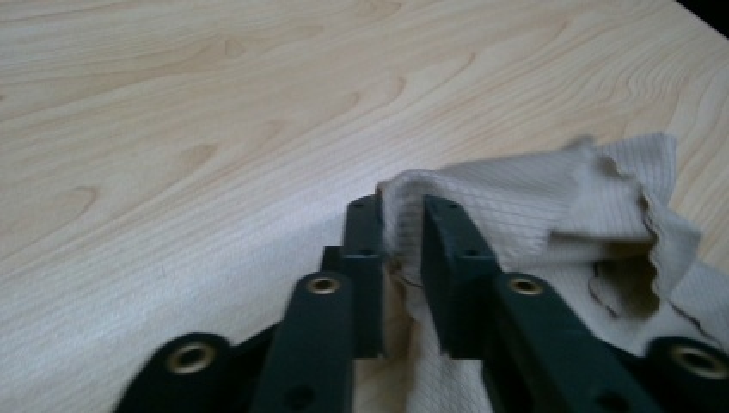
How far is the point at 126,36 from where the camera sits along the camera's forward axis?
19.6cm

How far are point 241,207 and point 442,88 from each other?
0.14m

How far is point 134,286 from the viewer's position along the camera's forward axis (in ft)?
0.45

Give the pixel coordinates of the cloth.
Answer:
(532,198)

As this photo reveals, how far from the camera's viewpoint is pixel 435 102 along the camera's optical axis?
0.727 ft

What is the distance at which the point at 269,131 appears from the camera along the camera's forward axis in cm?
18.6

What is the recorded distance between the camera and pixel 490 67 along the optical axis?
25.0 cm

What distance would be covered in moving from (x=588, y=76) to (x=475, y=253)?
259 millimetres

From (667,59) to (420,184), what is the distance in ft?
1.02

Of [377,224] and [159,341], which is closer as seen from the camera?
[377,224]

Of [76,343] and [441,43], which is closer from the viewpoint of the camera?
[76,343]

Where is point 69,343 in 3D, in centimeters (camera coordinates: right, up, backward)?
(-10.0, -4.6, -12.5)

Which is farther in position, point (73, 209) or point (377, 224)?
point (73, 209)

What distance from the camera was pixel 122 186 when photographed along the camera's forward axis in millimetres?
156

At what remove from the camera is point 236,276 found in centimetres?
14.8

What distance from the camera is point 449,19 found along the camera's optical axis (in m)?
0.27

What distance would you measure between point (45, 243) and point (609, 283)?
0.24 m

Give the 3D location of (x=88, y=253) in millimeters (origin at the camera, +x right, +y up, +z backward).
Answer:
(-105, -18, -140)
